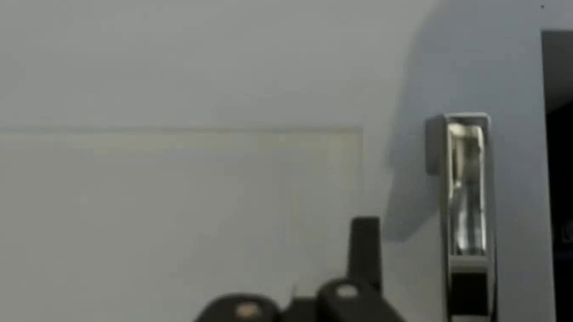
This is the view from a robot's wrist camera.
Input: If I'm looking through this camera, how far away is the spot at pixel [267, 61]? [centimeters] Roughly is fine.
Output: About 19 cm
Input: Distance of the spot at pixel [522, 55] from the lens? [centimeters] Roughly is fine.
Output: About 18 cm
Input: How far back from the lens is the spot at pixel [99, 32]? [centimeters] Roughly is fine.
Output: About 20 cm
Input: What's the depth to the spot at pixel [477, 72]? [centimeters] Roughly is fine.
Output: About 18 cm
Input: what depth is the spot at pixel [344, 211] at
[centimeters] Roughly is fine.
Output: About 18 cm
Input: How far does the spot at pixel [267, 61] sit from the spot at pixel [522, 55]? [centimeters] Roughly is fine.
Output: About 8 cm
